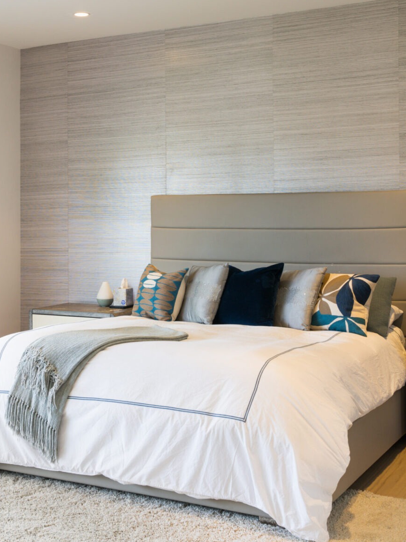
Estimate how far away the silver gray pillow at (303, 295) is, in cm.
413.7
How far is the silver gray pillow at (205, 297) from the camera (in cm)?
430.5
